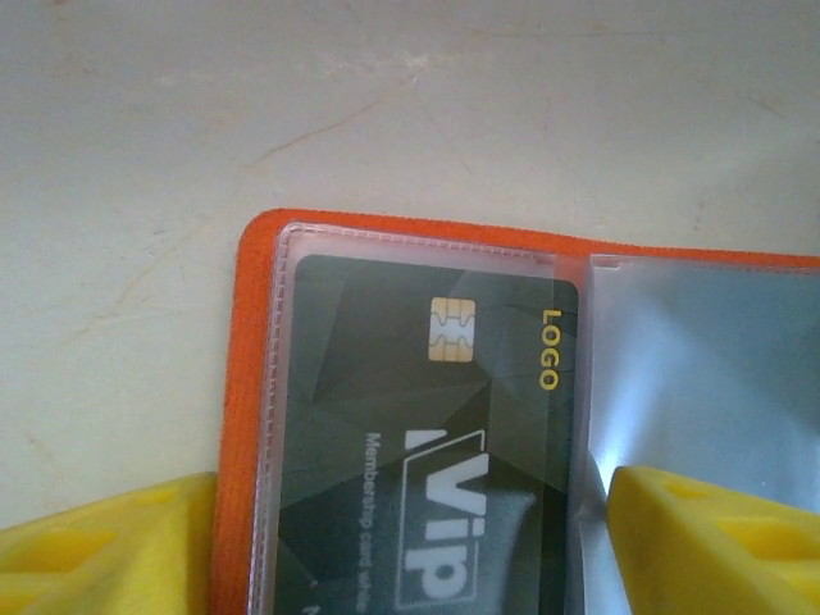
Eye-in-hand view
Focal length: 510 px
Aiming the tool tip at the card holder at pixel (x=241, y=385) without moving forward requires 2.9 cm to the left and 2.5 cm up.
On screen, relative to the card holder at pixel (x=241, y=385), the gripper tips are lower.
